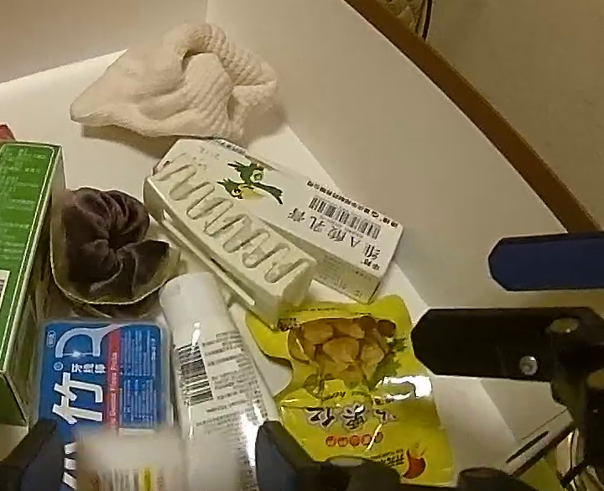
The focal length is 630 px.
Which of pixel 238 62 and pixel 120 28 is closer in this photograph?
pixel 238 62

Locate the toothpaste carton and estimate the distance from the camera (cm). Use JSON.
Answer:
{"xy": [2, 279], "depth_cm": 22.0}

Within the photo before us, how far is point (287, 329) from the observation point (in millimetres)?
284

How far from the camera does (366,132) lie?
32.7 cm

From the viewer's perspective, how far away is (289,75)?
1.205 ft

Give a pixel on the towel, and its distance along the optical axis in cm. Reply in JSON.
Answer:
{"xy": [179, 91], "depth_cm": 31.5}

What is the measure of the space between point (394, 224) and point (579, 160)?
542mm

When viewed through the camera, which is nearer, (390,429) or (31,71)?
(390,429)

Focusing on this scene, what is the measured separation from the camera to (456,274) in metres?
0.303

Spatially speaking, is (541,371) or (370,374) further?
(370,374)

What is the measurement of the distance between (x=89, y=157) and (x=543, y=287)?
253mm

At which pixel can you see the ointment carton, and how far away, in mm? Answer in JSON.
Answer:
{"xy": [313, 221], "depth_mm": 310}

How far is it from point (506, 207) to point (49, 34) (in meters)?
0.283

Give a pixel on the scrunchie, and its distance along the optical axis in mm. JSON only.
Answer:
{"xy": [103, 254], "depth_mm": 255}

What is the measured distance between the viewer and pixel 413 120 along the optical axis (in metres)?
0.293

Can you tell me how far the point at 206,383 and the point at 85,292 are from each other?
0.064m

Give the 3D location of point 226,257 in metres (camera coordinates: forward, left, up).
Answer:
(0.268, 0.033, -0.005)

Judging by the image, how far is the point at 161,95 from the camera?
0.316m

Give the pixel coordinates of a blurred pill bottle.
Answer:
(151, 474)

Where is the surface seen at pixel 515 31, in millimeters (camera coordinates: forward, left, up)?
(752, -288, 274)

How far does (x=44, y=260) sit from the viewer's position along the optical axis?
0.812ft

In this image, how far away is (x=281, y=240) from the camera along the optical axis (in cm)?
27.6

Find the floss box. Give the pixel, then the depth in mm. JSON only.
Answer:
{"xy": [107, 368], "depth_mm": 236}
